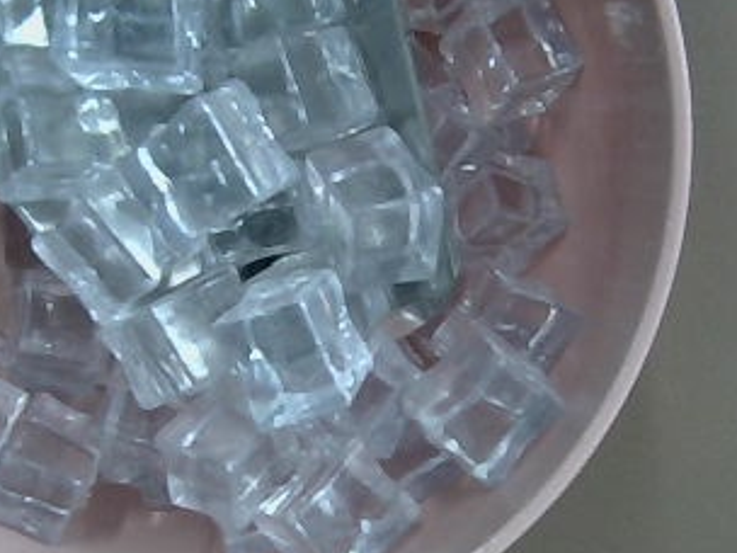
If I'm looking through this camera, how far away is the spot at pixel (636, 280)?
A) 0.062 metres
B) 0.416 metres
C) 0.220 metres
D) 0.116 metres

C)

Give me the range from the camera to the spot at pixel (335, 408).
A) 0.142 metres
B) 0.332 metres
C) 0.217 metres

C)

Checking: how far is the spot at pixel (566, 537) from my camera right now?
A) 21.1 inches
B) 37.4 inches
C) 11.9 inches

C)

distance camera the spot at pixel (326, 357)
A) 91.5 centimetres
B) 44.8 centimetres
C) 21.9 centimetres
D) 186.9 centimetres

C)

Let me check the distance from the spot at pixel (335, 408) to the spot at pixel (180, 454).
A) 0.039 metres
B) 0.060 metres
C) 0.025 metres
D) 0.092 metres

A)

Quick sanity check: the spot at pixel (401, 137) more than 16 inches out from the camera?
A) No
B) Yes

A)

